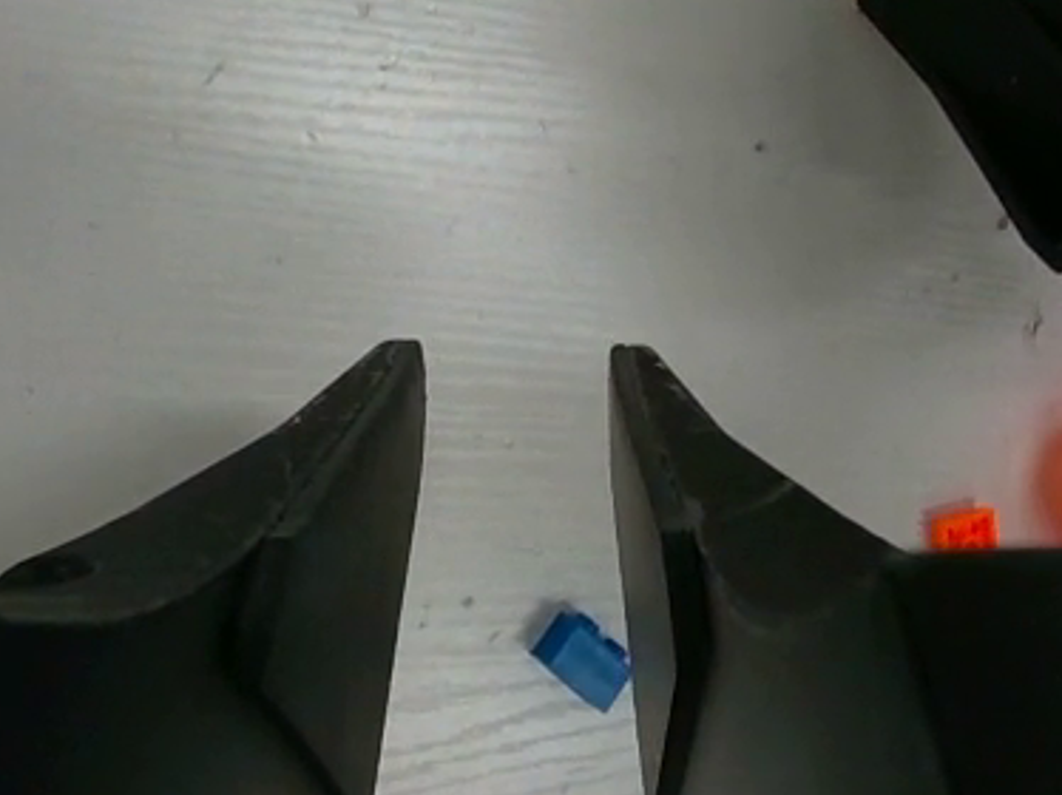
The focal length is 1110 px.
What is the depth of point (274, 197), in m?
0.187
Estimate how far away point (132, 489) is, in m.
0.175
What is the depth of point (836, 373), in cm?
23.8
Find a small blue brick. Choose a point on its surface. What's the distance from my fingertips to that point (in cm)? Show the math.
Where the fingertips would meet: at (531, 367), depth: about 14.9 cm
Small blue brick: at (583, 657), depth: about 20.2 cm
Forward = object depth - fingertip depth = 20.2 - 14.9 = 5.3 cm
Right of the fingertips: about 0.7 cm
Down from the fingertips: about 5.9 cm
Distance = sqrt(forward^2 + right^2 + down^2) = sqrt(5.3^2 + 0.7^2 + 5.9^2) = 8.0 cm
